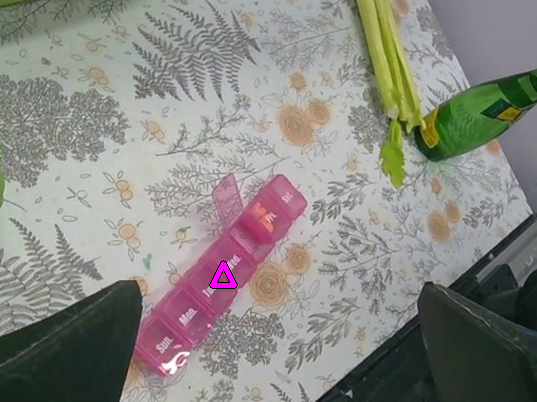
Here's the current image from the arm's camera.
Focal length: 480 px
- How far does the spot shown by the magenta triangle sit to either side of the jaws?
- 4.6 cm to the left
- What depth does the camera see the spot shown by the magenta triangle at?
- 36.9 cm
